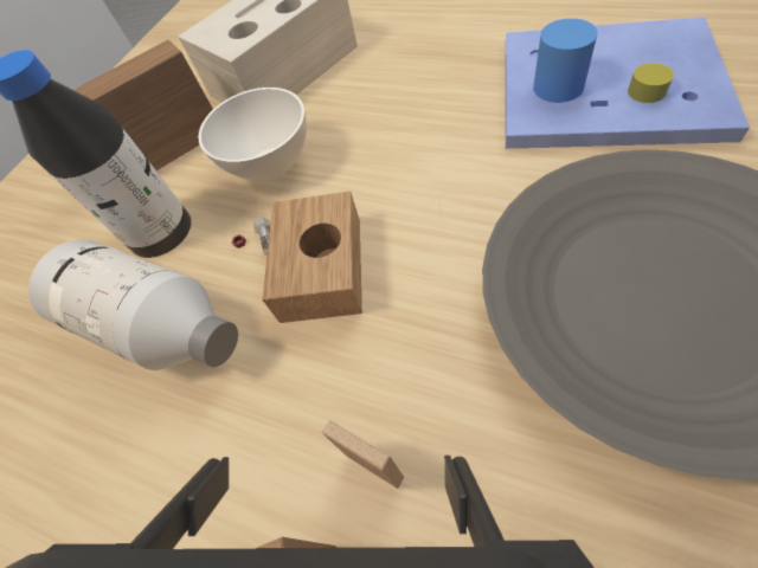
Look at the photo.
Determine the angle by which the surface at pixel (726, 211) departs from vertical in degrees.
65
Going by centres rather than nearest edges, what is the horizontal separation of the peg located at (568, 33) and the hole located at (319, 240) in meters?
0.249
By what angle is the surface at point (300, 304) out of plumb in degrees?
0
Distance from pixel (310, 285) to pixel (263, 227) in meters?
0.095
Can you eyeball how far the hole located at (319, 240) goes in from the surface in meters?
0.031
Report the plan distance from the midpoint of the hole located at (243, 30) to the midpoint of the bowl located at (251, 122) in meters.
0.111
